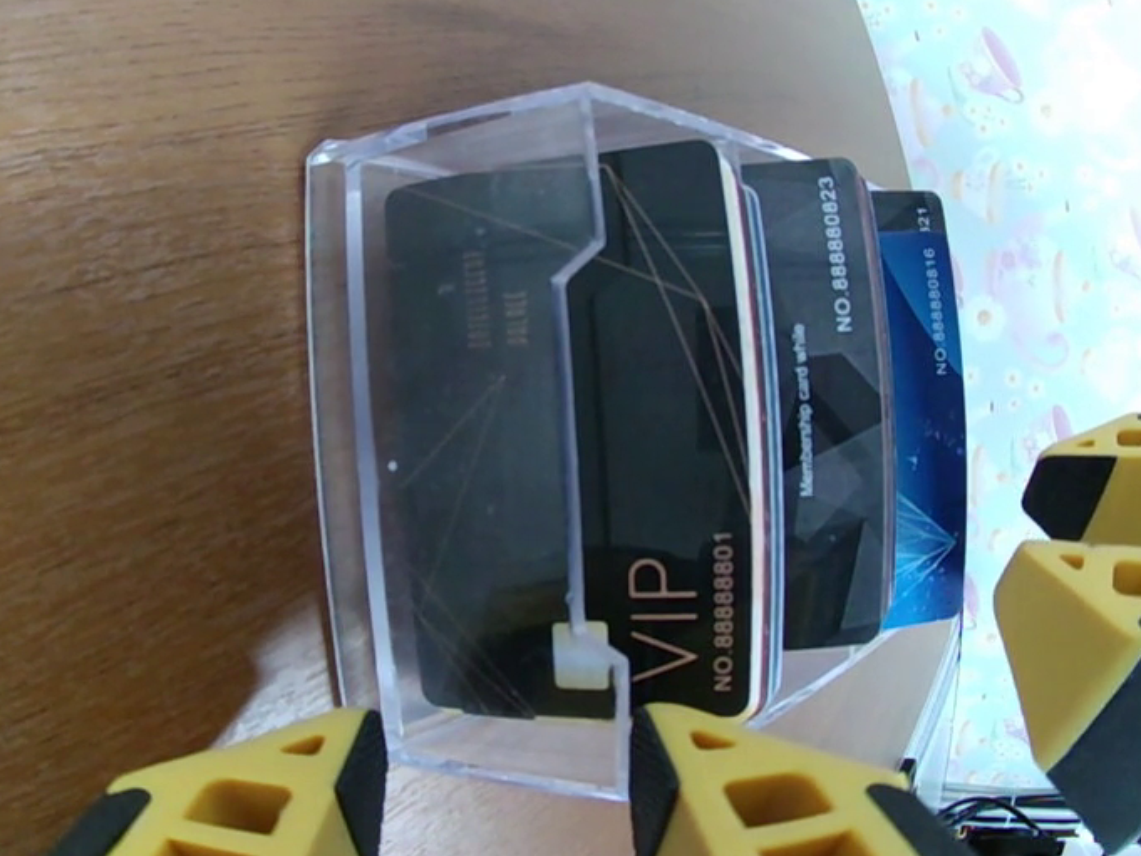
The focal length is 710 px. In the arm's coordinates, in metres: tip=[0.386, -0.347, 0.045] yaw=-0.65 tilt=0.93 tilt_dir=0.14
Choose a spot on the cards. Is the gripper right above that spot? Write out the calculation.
Cards: at (647, 422)
Where the gripper would land: (447, 694)
Gap right in the image ~ 0.009 m
Gap up in the image ~ 0.043 m
Image right, in the arm's axes = (cos(yaw), sin(yaw)) = (cos(-0.65), sin(-0.65)) = (0.796, -0.605)
Image up, in the arm's axes = (-sin(yaw), cos(yaw)) = (0.605, 0.796)
Move = gap right * image right + gap up * image up = 0.009 * (0.796, -0.605) + 0.043 * (0.605, 0.796) = (0.033, 0.029) m
Target = tip + move = (0.386, -0.347) + (0.033, 0.029) = (0.419, -0.318) m
Length of the move = sqrt(0.033**2 + 0.029**2) = 0.044 m
Lined up (within 0.02 m)? 0.044 >= 0.02, so no
